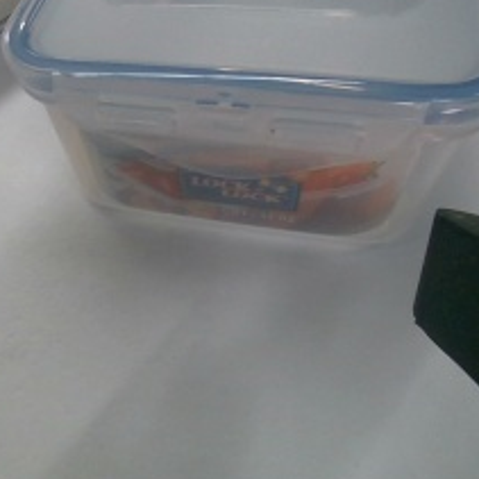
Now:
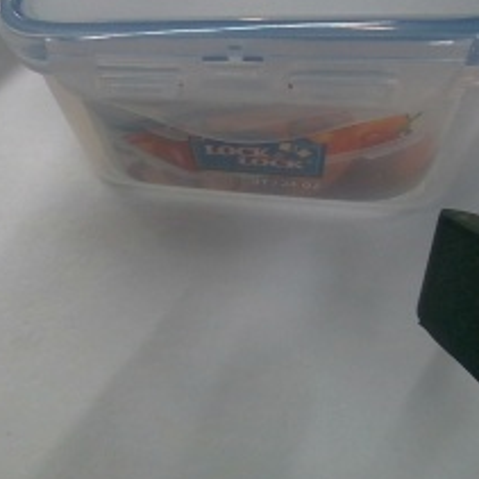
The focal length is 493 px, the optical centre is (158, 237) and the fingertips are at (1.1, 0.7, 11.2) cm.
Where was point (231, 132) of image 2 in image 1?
[216, 167]
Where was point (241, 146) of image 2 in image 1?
[225, 180]
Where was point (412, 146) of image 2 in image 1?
[377, 189]
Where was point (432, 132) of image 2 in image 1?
[395, 178]
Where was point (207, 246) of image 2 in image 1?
[190, 269]
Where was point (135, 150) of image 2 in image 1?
[125, 177]
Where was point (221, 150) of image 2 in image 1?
[206, 182]
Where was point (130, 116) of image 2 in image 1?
[123, 147]
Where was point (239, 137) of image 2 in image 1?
[223, 171]
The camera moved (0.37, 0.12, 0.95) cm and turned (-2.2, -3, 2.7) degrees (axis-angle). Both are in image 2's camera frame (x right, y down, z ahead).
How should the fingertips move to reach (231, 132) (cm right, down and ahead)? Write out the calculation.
Same point in image 1: (216, 167)
Lens distortion: small
Without the rotation = (216, 167) rotated by (2.2, 3, -2.7) degrees = (239, 144)
Shift in y = 144 - 132 = 12 px
Pixels from centre = 144 - 237 = -93 px
Depth = (focal length * move down - pixels from centre * move ahead) / shift = (493 * 0.12 - (-93) * 0.95) / 12 = (59.16 - (-88.35)) / 12 = 147.51 / 12 = 12.3 cm
Right of the camera = (x - centre x) * depth / focal length = (231 - 158) * 12.3 / 493 = 1.8 cm
Down from the camera = (y - centre y) * depth / focal length = (132 - 237) * 12.3 / 493 = -2.6 cm
Offset = (right, down, depth) - fingertips = (1.8, -2.6, 12.3) - (1.1, 0.7, 11.2) = (0.7, -3.3, 1.1) cm
If I closed now, would that point be between the fingertips? no
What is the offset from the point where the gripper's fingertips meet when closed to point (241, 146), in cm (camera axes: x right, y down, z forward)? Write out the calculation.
Same point in image 1: (225, 180)
Lens distortion: small
Without the rotation = (225, 180) rotated by (2.2, 3, -2.7) degrees = (249, 156)
Shift in y = 156 - 146 = 10 px
Pixels from centre = 156 - 237 = -81 px
Depth = (focal length * move down - pixels from centre * move ahead) / shift = (493 * 0.12 - (-81) * 0.95) / 10 = (59.16 - (-76.95)) / 10 = 136.11 / 10 = 13.6 cm
Right of the camera = (x - centre x) * depth / focal length = (241 - 158) * 13.6 / 493 = 2.3 cm
Down from the camera = (y - centre y) * depth / focal length = (146 - 237) * 13.6 / 493 = -2.5 cm
Offset = (right, down, depth) - fingertips = (2.3, -2.5, 13.6) - (1.1, 0.7, 11.2) = (1.2, -3.2, 2.4) cm
If I closed now, would that point be between the fingertips? no
